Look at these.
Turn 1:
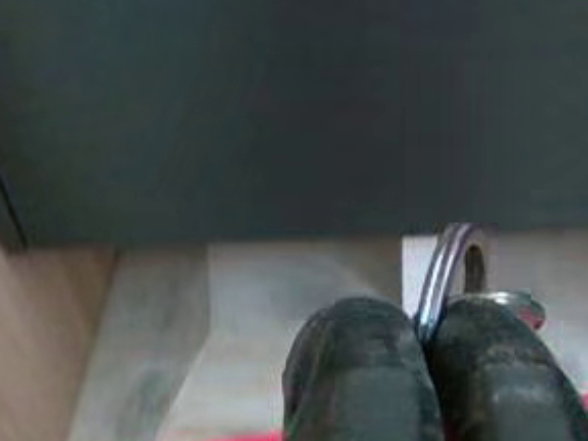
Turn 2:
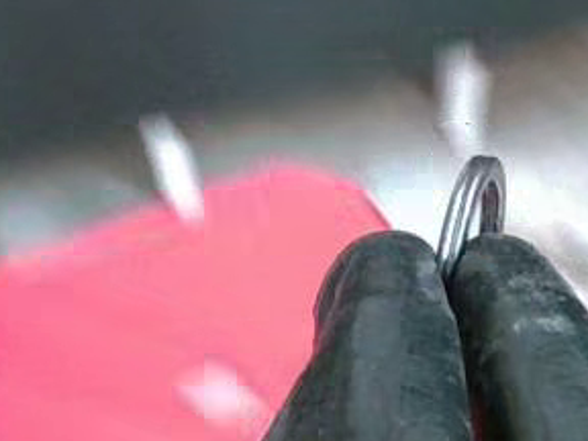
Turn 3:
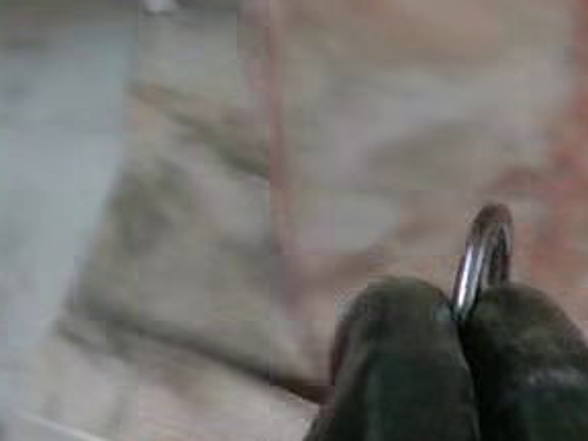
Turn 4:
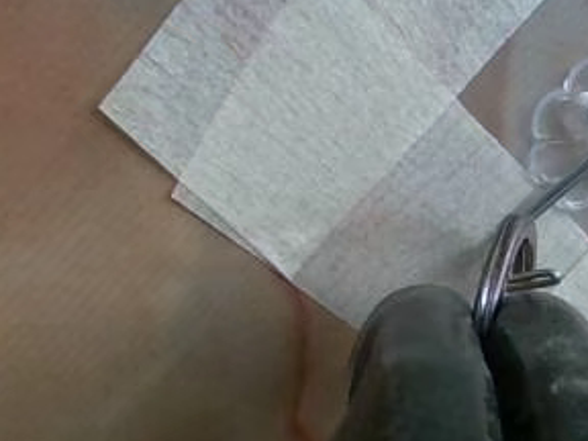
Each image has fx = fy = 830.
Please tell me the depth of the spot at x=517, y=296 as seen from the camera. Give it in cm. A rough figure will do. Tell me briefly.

Its depth is about 11 centimetres.

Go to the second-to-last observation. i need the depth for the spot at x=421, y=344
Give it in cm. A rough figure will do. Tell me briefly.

7 centimetres from the camera.

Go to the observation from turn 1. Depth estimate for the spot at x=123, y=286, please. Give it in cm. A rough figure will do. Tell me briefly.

I'd estimate 102 centimetres.

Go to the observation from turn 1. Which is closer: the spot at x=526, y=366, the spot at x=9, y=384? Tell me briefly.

The spot at x=526, y=366 is nearer the lens.

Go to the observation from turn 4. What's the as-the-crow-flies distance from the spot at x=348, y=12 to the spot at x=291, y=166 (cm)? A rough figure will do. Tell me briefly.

Roughly 2 centimetres in a straight line.

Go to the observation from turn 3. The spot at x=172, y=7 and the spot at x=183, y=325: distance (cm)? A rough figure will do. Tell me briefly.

Just about 50 centimetres.

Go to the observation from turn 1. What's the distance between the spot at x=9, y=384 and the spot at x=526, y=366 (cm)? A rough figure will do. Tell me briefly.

About 72 centimetres, straight-line.

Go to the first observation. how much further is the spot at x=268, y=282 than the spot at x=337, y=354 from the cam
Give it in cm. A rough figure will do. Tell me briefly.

It's 93 centimetres farther away.

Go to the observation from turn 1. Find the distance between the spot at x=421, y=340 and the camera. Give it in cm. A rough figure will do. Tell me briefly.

It's about 9 centimetres away.

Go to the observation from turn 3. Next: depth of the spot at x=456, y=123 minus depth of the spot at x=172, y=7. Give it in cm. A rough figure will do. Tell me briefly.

Looks like -80 centimetres.

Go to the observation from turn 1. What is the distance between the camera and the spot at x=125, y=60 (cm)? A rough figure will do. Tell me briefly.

The spot at x=125, y=60 sits about 61 centimetres away.

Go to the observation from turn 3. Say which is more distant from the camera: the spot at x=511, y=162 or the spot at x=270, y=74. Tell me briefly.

The spot at x=511, y=162 is farther.

